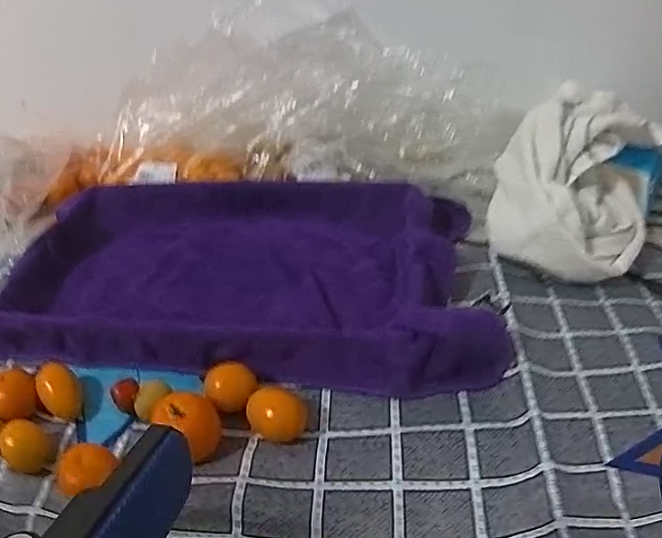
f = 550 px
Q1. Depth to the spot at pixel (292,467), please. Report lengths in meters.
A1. ~0.300 meters

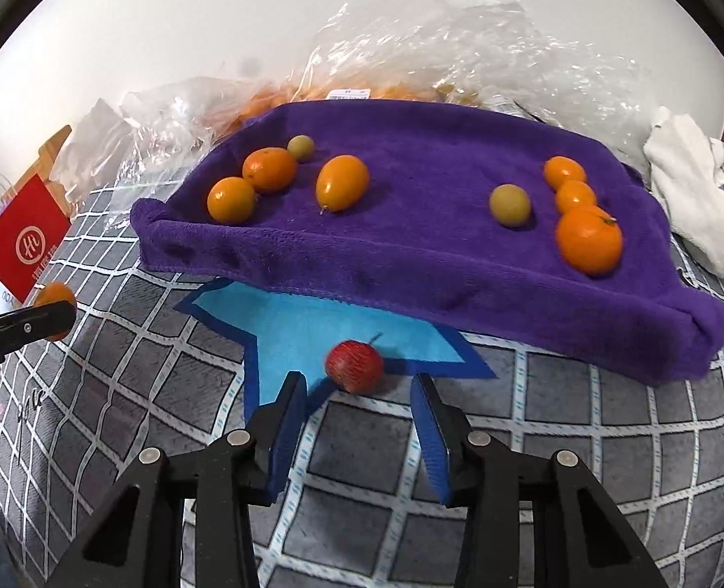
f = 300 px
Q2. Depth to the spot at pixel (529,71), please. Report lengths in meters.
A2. ~0.236 meters

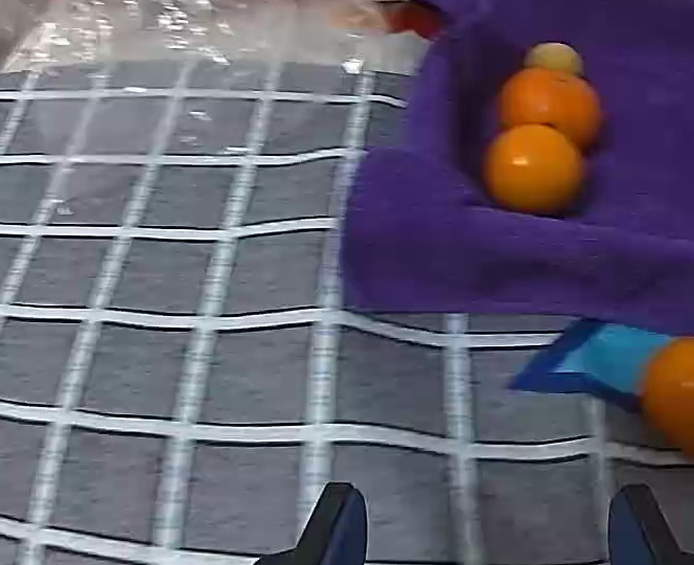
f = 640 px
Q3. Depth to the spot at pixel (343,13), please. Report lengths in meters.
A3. ~0.316 meters

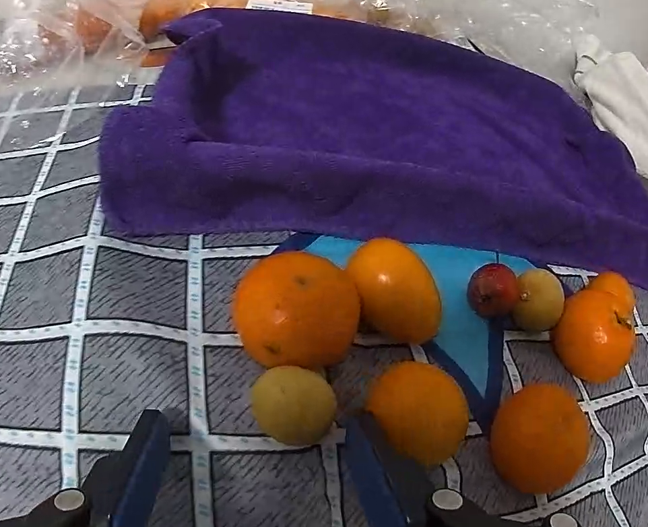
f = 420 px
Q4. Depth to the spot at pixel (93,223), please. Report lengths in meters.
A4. ~0.153 meters

